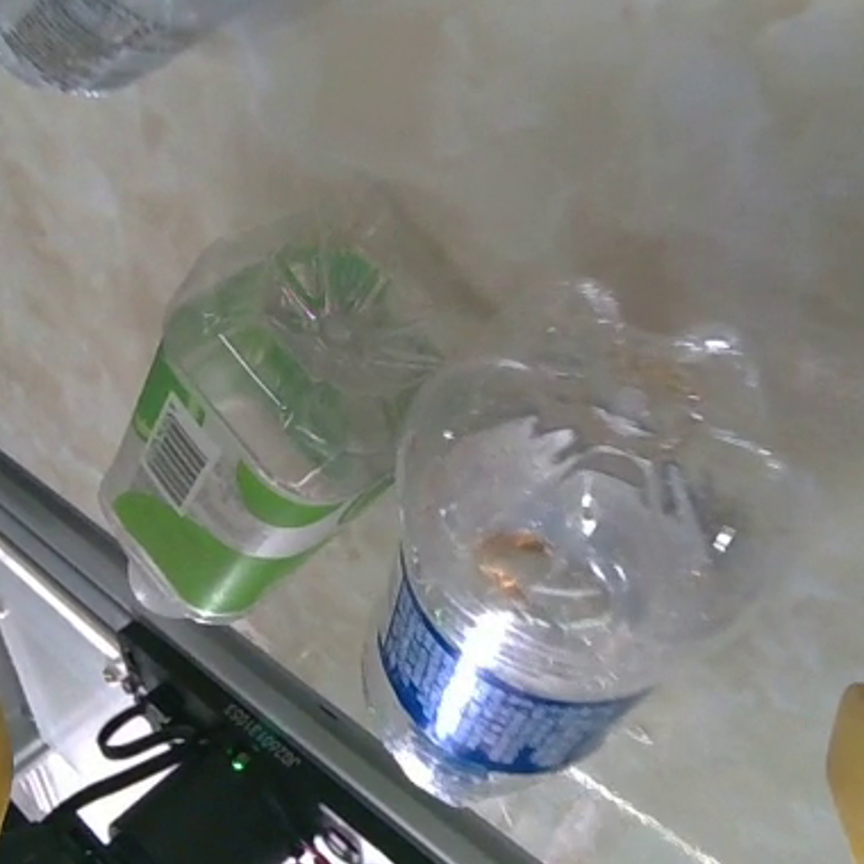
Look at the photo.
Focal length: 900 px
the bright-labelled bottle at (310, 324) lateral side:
left
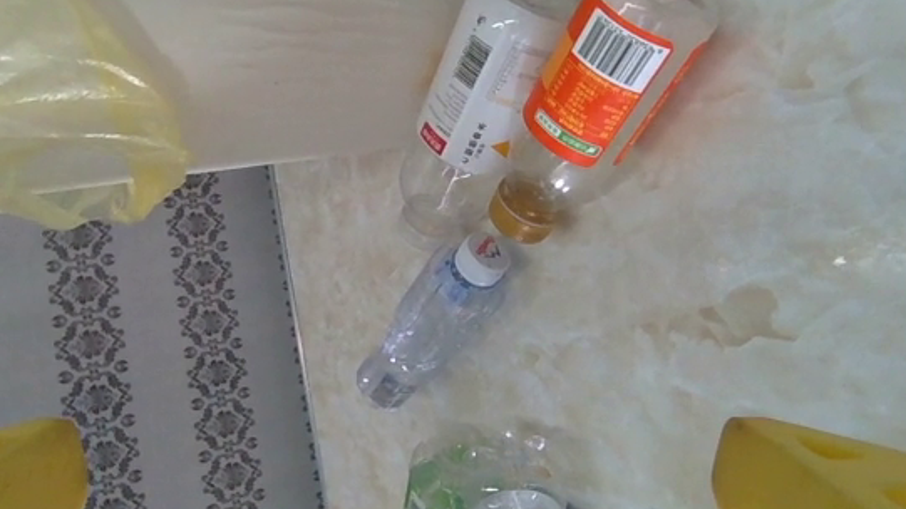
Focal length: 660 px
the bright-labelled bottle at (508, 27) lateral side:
right
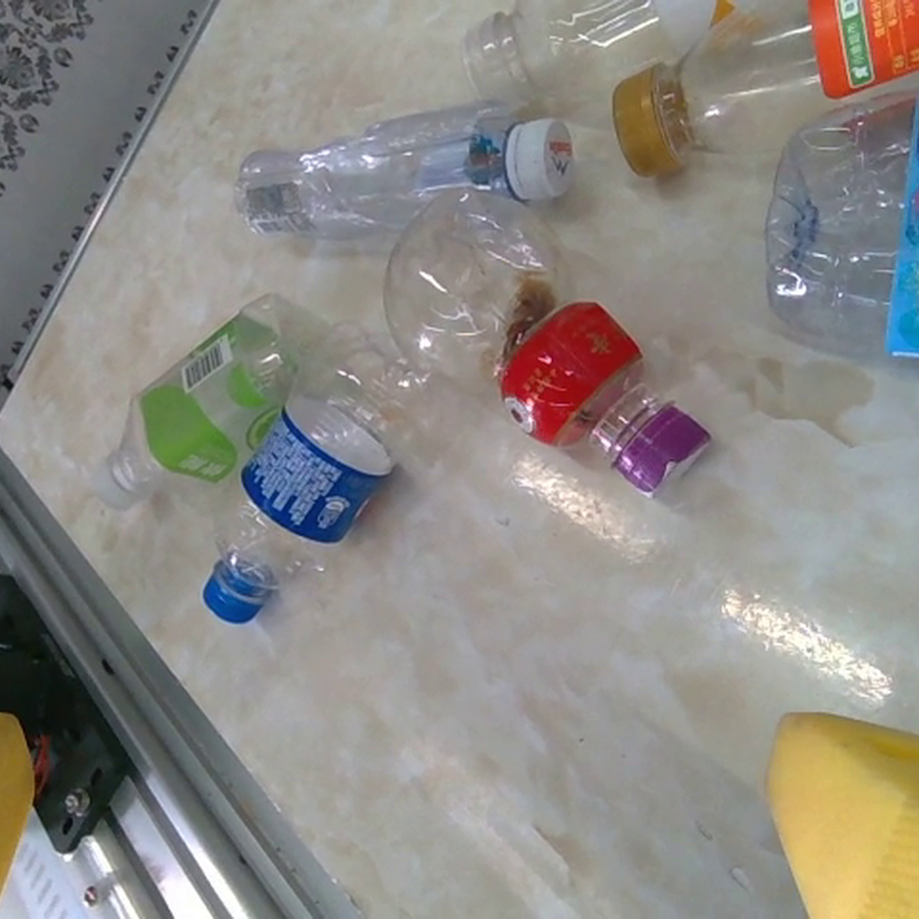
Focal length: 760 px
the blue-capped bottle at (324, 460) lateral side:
left
